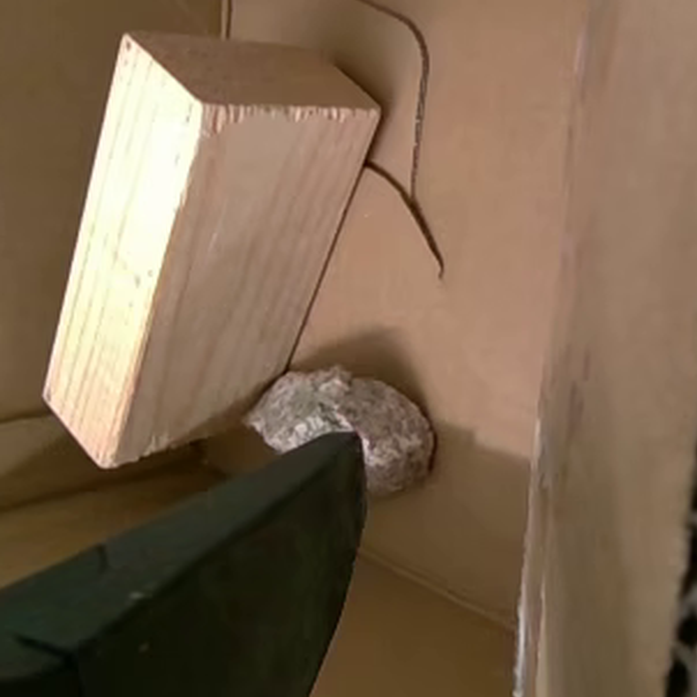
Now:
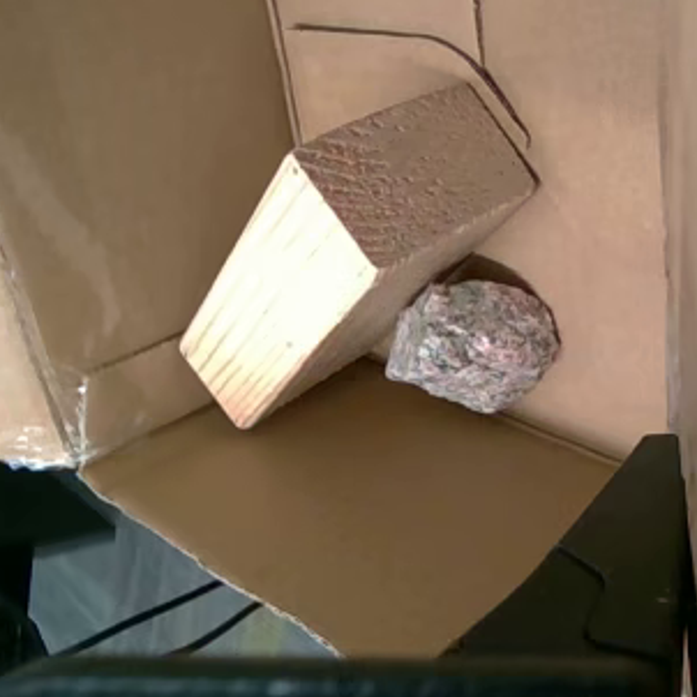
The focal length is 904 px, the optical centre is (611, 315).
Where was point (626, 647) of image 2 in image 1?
on the gripper
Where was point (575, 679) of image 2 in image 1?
on the gripper
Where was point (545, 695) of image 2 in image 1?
on the gripper
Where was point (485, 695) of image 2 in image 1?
on the gripper
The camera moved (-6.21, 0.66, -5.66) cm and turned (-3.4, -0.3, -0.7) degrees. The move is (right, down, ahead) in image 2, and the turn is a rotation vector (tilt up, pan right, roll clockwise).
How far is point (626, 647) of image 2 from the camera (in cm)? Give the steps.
Same point in image 1: it moves with the camera, so can't triangulate
Estimated depth ≈ 5.9 cm
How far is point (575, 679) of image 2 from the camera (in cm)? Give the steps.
Same point in image 1: it moves with the camera, so can't triangulate
Estimated depth ≈ 3.5 cm
